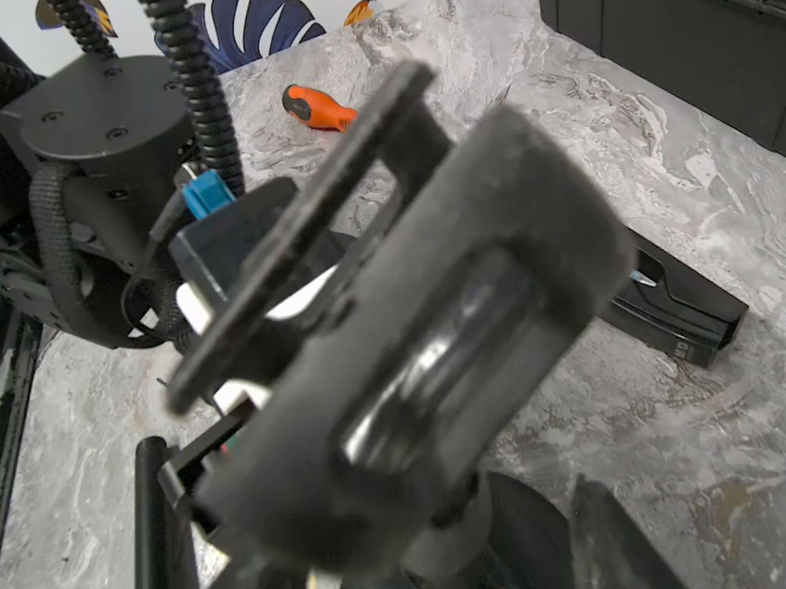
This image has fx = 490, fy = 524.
<question>Should the end effector go left or right so it's aligned with the orange-handled screwdriver at column 311, row 104?</question>
<answer>Left</answer>
<question>how far in front of the tool tip is the orange-handled screwdriver at column 311, row 104, along the approach</question>
<answer>Approximately 16.2 inches</answer>
